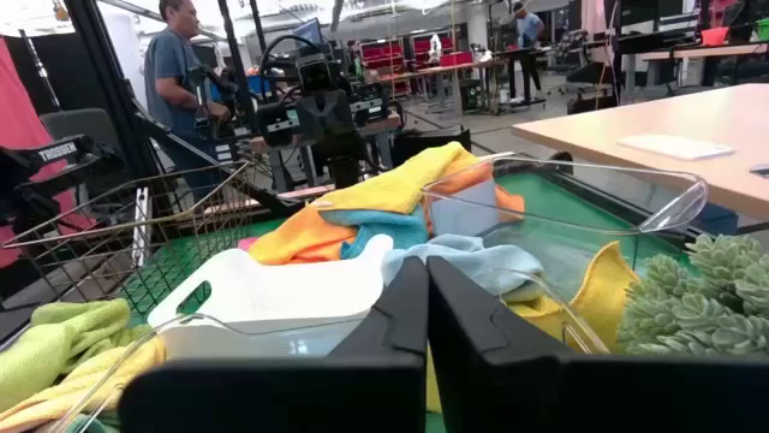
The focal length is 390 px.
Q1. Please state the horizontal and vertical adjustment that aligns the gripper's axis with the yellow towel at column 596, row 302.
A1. 4.9 inches to the right and 3.3 inches down.

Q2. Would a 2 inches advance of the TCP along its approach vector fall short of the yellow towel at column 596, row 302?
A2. Yes.

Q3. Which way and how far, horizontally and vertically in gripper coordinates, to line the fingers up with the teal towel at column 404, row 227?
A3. 0.4 inches to the right and 5.0 inches down.

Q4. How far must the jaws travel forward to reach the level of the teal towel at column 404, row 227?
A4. Approximately 14.1 inches.

